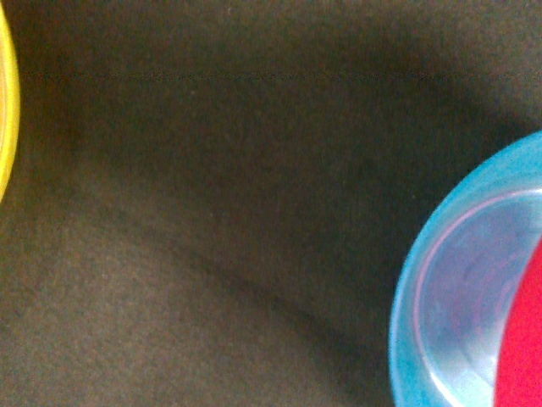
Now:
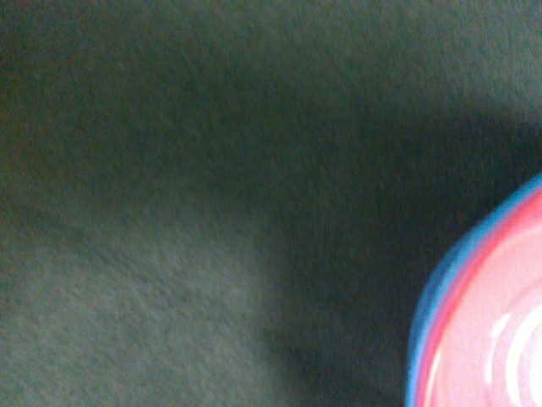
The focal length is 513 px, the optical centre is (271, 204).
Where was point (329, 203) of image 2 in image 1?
[364, 209]
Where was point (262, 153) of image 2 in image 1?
[309, 167]
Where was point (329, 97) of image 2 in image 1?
[367, 120]
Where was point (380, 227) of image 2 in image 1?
[408, 231]
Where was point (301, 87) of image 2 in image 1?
[343, 112]
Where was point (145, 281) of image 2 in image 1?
[209, 272]
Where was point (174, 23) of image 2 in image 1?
[237, 57]
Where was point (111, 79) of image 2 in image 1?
[183, 103]
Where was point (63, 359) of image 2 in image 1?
[140, 337]
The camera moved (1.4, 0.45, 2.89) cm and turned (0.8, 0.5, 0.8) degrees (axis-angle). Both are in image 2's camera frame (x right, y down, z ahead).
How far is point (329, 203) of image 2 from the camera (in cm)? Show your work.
Match in image 1: (364, 209)
Lens distortion: small
With the camera's turn undone = (364, 209) rotated by (-0.8, -0.5, -0.8) degrees = (360, 215)
Parallax in x = 360 − 329 = 31 px
Pixels from centre = 360 − 271 = 89 px
Depth = (focal length × move right − pixels from centre × move ahead) ÷ parallax = (513 × 1.4 − 89 × 2.89) ÷ 31 = (718.2 − 257.21) ÷ 31 = 460.99 ÷ 31 = 14.9 cm
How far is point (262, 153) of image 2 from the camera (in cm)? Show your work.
Match in image 1: (309, 167)
Lens distortion: small
With the camera's turn undone = (309, 167) rotated by (-0.8, -0.5, -0.8) degrees = (304, 174)
Parallax in x = 304 − 262 = 42 px
Pixels from centre = 304 − 271 = 33 px
Depth = (focal length × move right − pixels from centre × move ahead) ÷ parallax = (513 × 1.4 − 33 × 2.89) ÷ 42 = (718.2 − 95.37) ÷ 42 = 622.83 ÷ 42 = 14.8 cm
